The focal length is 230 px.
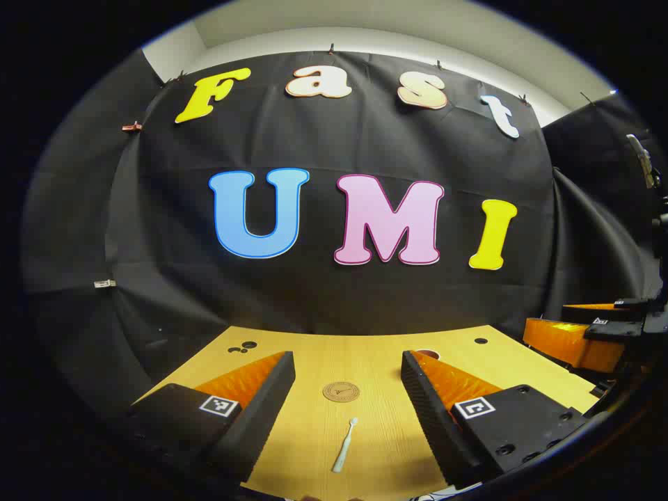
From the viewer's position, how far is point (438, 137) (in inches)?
25.58

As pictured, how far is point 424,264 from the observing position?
715 mm

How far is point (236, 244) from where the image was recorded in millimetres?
681

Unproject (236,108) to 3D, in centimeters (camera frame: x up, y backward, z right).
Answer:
(61.1, -62.5, -38.4)

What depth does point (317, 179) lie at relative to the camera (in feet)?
2.219

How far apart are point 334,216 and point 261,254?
269 mm

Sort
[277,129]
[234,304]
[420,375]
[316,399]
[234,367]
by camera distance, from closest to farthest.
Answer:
1. [420,375]
2. [316,399]
3. [234,367]
4. [277,129]
5. [234,304]

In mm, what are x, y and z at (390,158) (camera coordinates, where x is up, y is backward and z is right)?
(350, -673, 182)

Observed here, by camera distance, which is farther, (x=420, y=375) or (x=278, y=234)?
(x=278, y=234)

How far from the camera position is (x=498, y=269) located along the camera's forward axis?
2.317 ft

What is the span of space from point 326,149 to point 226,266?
563 mm

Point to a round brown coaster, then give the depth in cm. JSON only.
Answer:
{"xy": [342, 391], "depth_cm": 44.3}

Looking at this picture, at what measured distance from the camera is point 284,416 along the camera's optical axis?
0.338m

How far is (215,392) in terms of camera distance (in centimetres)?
8.1

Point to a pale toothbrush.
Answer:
(345, 445)

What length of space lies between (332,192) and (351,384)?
63.4 cm

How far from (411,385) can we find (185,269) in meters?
0.825

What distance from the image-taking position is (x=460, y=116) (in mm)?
624
